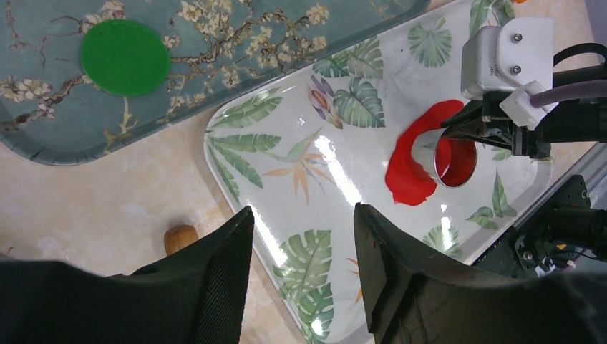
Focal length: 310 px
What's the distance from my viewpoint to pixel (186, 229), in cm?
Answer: Around 27.1 cm.
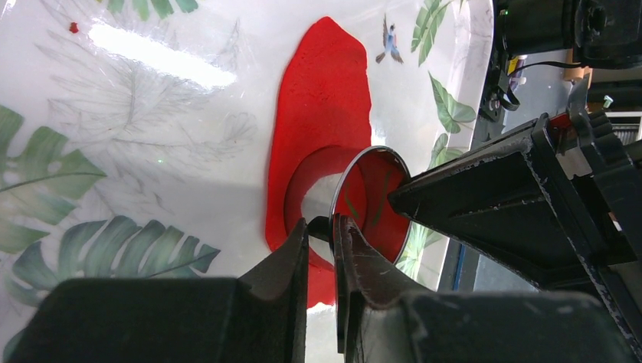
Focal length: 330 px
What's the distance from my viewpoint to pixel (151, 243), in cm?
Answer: Around 12.6 cm.
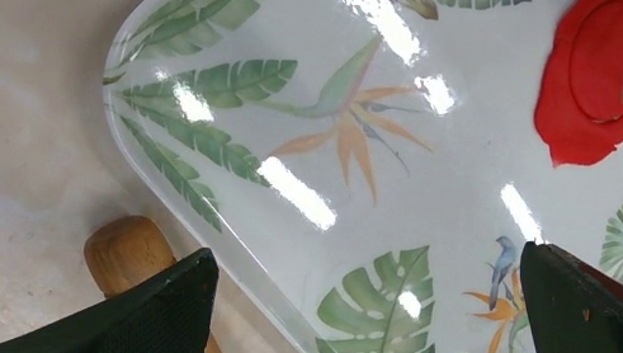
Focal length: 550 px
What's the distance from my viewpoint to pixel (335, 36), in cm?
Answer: Around 23.7 cm.
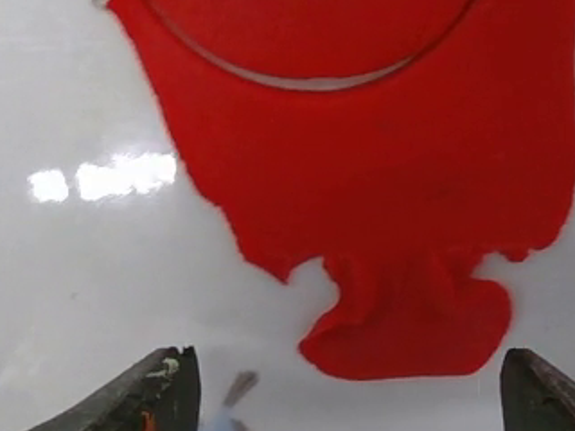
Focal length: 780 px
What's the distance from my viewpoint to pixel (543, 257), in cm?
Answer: Around 15.3 cm.
